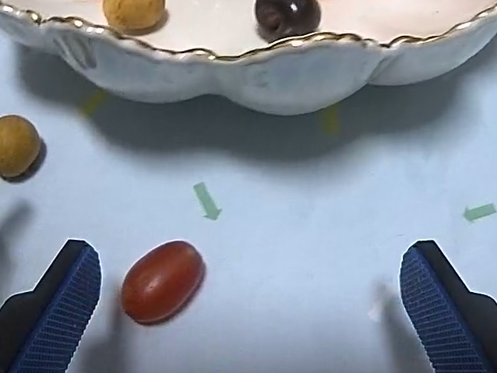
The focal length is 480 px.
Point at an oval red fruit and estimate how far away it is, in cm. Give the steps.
Pixel: (163, 281)
Opposite edges: (139, 259), (185, 305)
Span in the image = √((185 - 139)² + (305 - 259)²) = 65 px
Actual span ≈ 1.9 cm
Depth = focal length · actual span / span in the image = 480 · 1.9 / 65 = 14.0 cm
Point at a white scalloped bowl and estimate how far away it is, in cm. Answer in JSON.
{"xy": [418, 3], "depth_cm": 22.7}
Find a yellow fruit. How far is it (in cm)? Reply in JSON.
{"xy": [11, 143], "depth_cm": 16.2}
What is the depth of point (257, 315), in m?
0.141
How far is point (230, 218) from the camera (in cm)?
16.4
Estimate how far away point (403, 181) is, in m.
0.175
